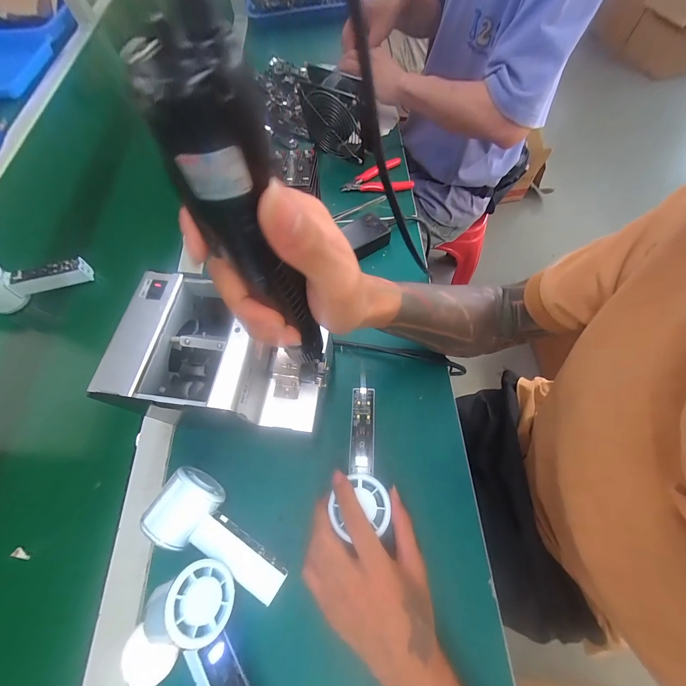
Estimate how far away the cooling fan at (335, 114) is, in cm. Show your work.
Opposite edges: (331, 65), (344, 159)
True span across the view ≈ 16.4 cm
Span in the image = √((344 - 331)² + (159 - 65)²) = 95 px
Focal length ≈ 300 px
Distance from the camera = focal length · true span / span in the image = 300 · 16.4 / 95 = 51.8 cm
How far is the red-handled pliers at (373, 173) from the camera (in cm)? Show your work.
Opposite edges: (340, 190), (413, 183)
True span across the view ≈ 12.9 cm
Span in the image = √((413 - 340)² + (190 - 183)²) = 73 px
Distance from the camera = focal length · true span / span in the image = 300 · 12.9 / 73 = 53.0 cm
